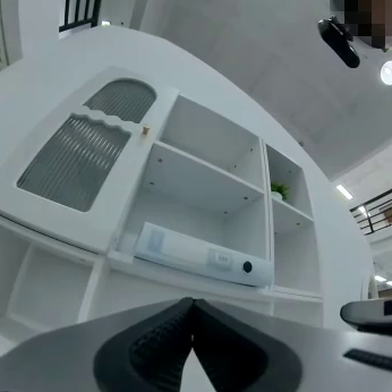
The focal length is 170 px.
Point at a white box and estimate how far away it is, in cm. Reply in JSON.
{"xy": [198, 257], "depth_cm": 32.0}
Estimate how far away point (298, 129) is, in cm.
418.8
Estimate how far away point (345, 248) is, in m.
1.158
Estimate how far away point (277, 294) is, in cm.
41.3
